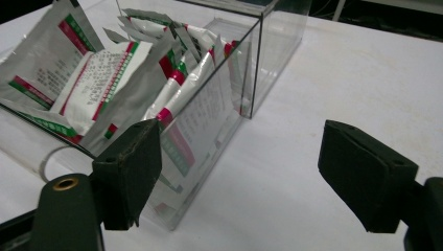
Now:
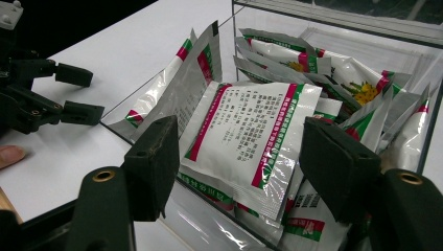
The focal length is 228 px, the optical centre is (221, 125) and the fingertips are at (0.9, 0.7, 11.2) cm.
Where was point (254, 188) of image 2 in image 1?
[92, 122]
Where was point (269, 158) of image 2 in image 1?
[105, 98]
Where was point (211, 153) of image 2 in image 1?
[73, 105]
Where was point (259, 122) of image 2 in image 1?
[107, 74]
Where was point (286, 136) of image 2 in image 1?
[121, 80]
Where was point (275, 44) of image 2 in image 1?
[149, 21]
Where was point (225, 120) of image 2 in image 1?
[87, 78]
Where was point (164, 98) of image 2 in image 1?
[18, 56]
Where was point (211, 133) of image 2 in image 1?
[76, 90]
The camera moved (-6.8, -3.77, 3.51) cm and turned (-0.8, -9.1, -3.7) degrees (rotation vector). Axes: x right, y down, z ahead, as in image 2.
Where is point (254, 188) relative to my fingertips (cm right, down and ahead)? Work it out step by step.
Same point in image 1: (92, 122)
Lens distortion: small
Corrected for the turn = (92, 122) rotated by (0.8, 9.1, 3.7) degrees = (137, 113)
Shift in x = 137 − 254 = -117 px
Pixels from centre = 137 − 221 = -84 px
Depth = (focal length × move right − pixels from centre × move ahead) / shift = (228 × (-6.8) − (-84) × 3.51) / (-117) = (-1550.4 − (-294.84)) / (-117) = -1255.56 / (-117) = 10.7 cm
Right of the camera = (x − centre x) × depth / focal length = (254 − 221) × 10.7 / 228 = 1.5 cm
Down from the camera = (y − centre y) × depth / focal length = (188 − 125) × 10.7 / 228 = 3.0 cm
From the fingertips = (right, down, depth) − fingertips = (1.5, 3.0, 10.7) − (0.9, 0.7, 11.2) = (0.6, 2.3, -0.5) cm
Between the fingers? no
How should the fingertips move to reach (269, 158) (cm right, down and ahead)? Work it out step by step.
Same point in image 1: (105, 98)
Lens distortion: small
Corrected for the turn = (105, 98) rotated by (0.8, 9.1, 3.7) degrees = (149, 91)
Shift in x = 149 − 269 = -120 px
Pixels from centre = 149 − 221 = -72 px
Depth = (focal length × move right − pixels from centre × move ahead) / shift = (228 × (-6.8) − (-72) × 3.51) / (-120) = (-1550.4 − (-252.72)) / (-120) = -1297.68 / (-120) = 10.8 cm
Right of the camera = (x − centre x) × depth / focal length = (269 − 221) × 10.8 / 228 = 2.3 cm
Down from the camera = (y − centre y) × depth / focal length = (158 − 125) × 10.8 / 228 = 1.6 cm
From the fingertips = (right, down, depth) − fingertips = (2.3, 1.6, 10.8) − (0.9, 0.7, 11.2) = (1.4, 0.9, -0.4) cm
Between the fingers? yes
